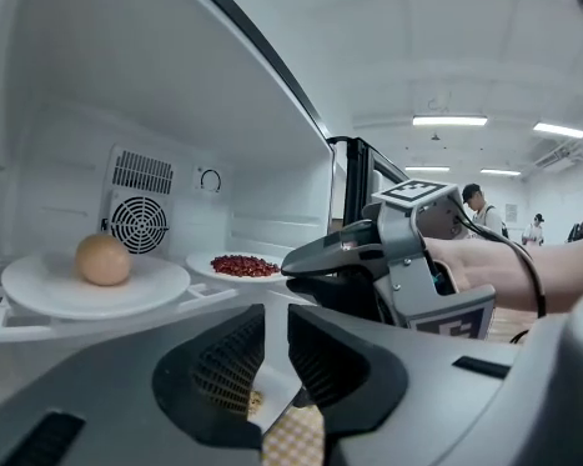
How far back from the lens is the round orange food at x=104, y=259?
The round orange food at x=104, y=259 is at a depth of 0.104 meters.
How far off is pixel x=167, y=199 from whoever took this picture?
Pixel x=167, y=199 has a depth from the camera of 0.257 meters.
what depth is pixel x=415, y=209 at
The z-distance from the camera to pixel x=415, y=209 is 0.139 meters.
